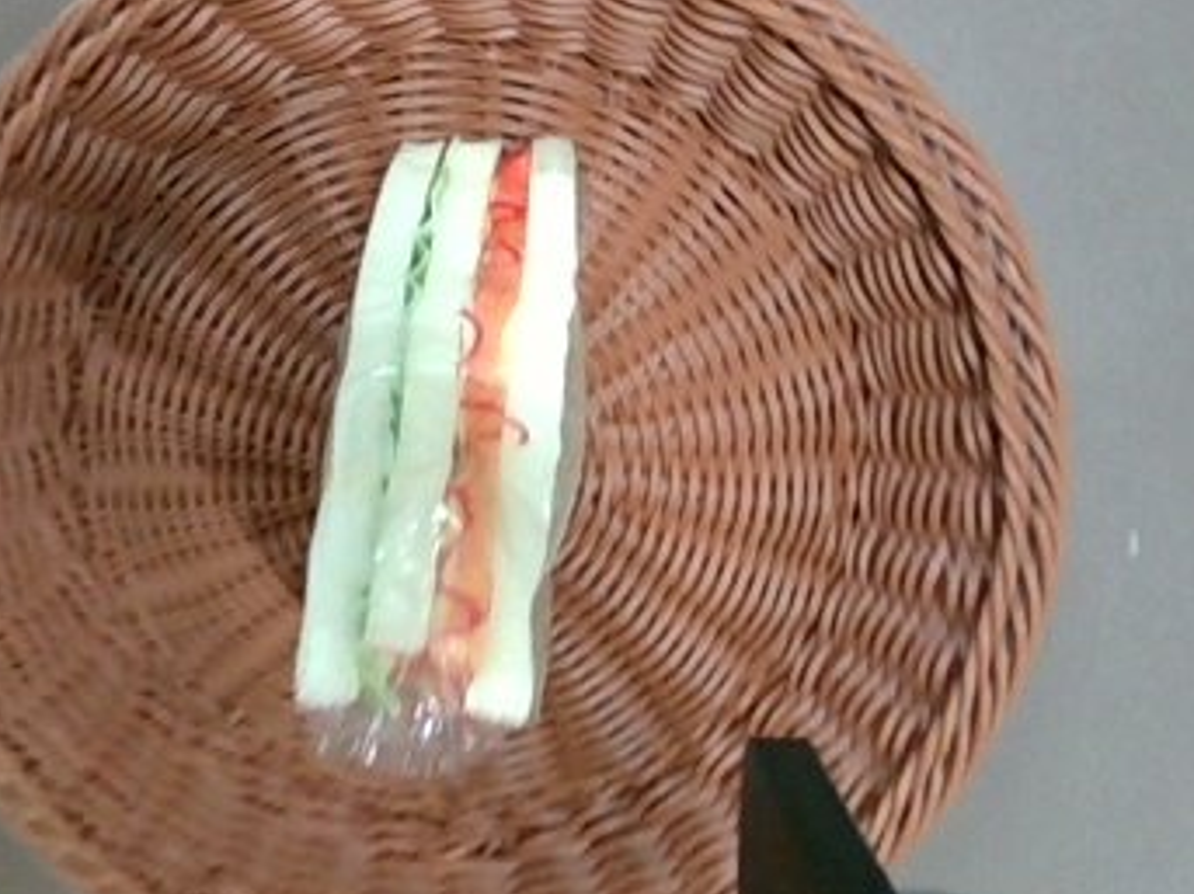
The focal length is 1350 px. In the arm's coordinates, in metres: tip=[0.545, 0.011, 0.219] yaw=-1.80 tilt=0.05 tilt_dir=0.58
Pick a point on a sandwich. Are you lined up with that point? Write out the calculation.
Sandwich: pixel (454, 429)
Where the gripper would land: (410, 512)
Offset right in the image: about 0.008 m
Offset up in the image: about 0.014 m
Image right, in the arm's axes = (cos(yaw), sin(yaw)) = (cos(-1.80), sin(-1.80)) = (-0.227, -0.974)
Image up, in the arm's axes = (-sin(yaw), cos(yaw)) = (0.974, -0.227)
Move = offset right * image right + offset up * image up = 0.008 * (-0.227, -0.974) + 0.014 * (0.974, -0.227) = (0.012, -0.011) m
New position = tip + move = (0.545, 0.011) + (0.012, -0.011) = (0.557, 0.000) m
Length of the move = sqrt(0.012^2 + (-0.011)^2) = 0.016 m
Lined up (within 0.02 m)? 0.016 < 0.02, so yes
